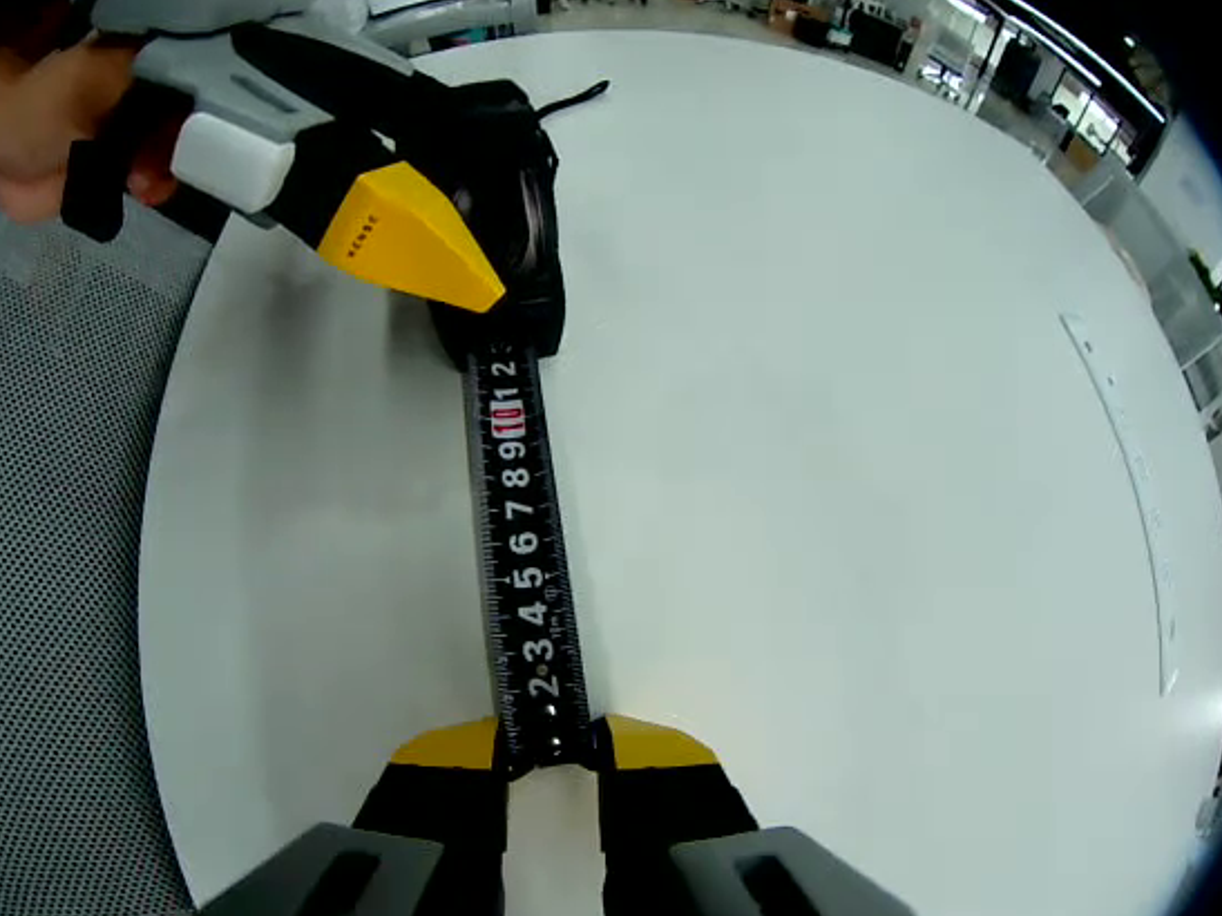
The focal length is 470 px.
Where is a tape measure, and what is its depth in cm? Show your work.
Location: (535, 649)
Endpoints: (481, 561), (565, 550)
Size in pixels = √((565 - 481)² + (561 - 550)²) = 85 px
Physical size ≈ 2.3 cm
Distance from the camera = focal length · physical size / size in pixels = 470 · 2.3 / 85 = 12.7 cm
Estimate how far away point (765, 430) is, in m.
0.15
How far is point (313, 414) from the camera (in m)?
0.16
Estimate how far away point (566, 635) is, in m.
0.12
